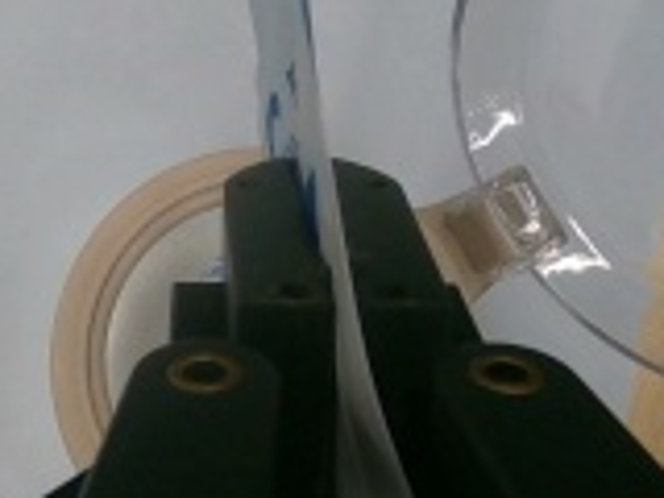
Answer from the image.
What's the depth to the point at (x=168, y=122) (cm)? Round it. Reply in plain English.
From where the picture was taken, the point at (x=168, y=122) is about 26 cm away.

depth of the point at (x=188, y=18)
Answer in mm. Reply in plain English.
Measured from the camera, the point at (x=188, y=18) is 269 mm away.

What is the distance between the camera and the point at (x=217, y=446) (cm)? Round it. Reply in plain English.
From where the picture was taken, the point at (x=217, y=446) is about 7 cm away.

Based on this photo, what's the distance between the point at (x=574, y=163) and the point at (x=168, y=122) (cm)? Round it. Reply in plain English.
A straight line from the point at (x=574, y=163) to the point at (x=168, y=122) would be 13 cm long.

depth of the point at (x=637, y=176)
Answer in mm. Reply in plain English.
Seen from the camera, the point at (x=637, y=176) lies at a depth of 300 mm.

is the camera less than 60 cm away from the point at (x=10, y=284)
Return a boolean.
True

